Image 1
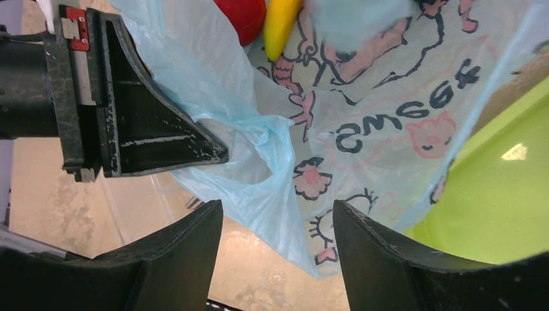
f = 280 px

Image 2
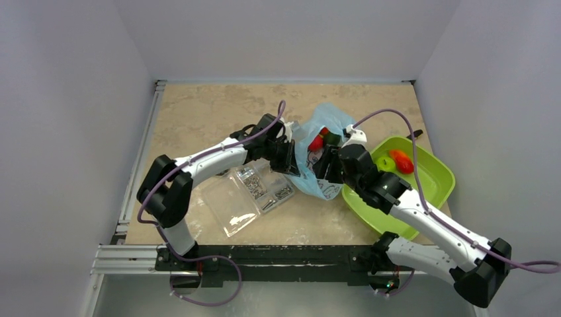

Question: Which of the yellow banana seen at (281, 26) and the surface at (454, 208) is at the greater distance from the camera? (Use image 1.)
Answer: The yellow banana seen at (281, 26)

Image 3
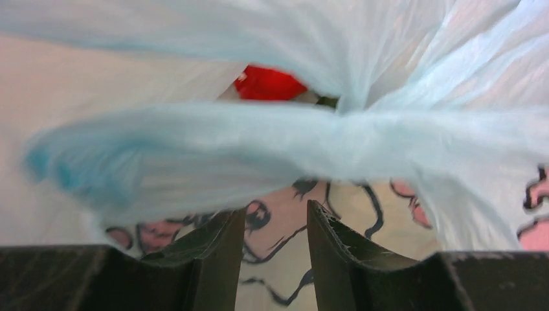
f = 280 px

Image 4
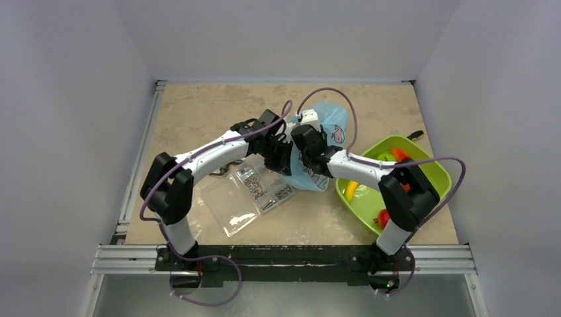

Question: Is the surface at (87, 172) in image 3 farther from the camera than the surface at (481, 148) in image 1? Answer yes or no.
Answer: No

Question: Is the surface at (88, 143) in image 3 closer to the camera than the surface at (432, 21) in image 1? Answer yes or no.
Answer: Yes

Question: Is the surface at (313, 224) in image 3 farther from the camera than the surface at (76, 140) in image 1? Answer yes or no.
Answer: No

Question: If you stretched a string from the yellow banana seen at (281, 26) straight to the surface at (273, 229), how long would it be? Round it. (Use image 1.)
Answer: About 8 in

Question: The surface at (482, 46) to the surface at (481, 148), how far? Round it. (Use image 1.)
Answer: About 4 in

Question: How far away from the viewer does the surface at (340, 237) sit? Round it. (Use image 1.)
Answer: About 5 in

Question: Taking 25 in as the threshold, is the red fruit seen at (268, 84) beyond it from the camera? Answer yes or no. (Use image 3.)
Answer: No

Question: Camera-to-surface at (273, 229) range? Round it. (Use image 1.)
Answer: About 8 in

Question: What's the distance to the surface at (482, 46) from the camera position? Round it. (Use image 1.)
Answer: About 10 in

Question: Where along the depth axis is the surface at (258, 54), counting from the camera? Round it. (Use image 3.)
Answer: About 10 in

